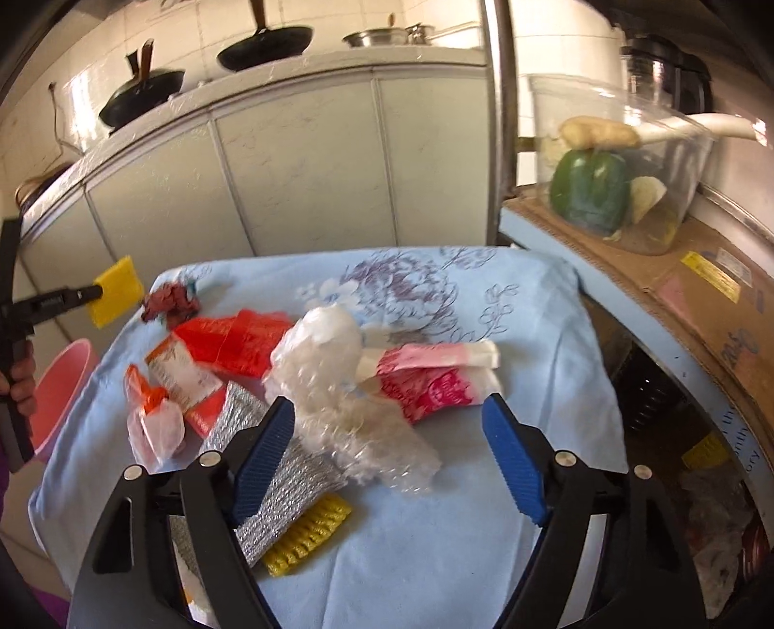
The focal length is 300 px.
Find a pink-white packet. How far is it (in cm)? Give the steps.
Location: (482, 352)
Edge pixels: (358, 365), (498, 351)
Apparent size = √((498 - 358)² + (365 - 351)²) = 141 px
Real size ≈ 8.2 cm
Depth = focal length · real size / apparent size = 300 · 8.2 / 141 = 17.4 cm
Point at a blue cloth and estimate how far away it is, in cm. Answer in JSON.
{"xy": [441, 558], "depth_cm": 11.4}
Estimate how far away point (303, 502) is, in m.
0.127
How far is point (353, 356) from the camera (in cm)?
17.5
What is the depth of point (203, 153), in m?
0.507
